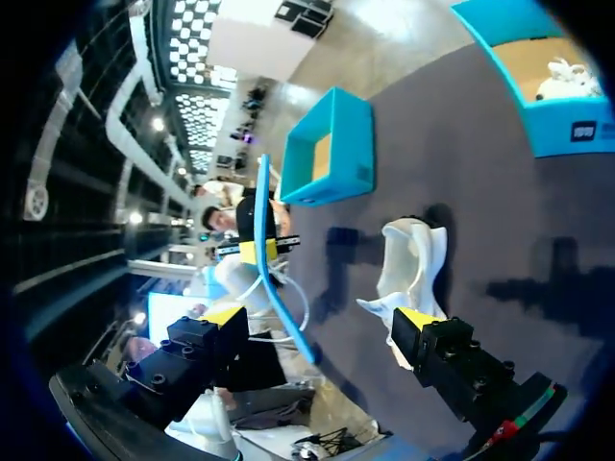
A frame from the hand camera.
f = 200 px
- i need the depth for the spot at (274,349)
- 96.1 centimeters.
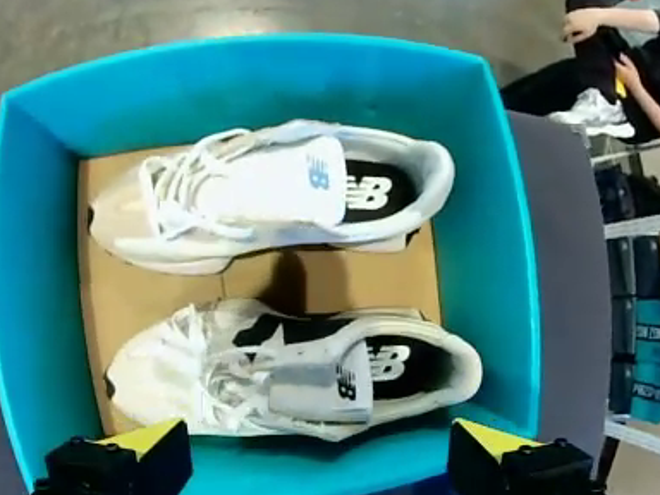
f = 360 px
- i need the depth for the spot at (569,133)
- 44.8 centimeters.
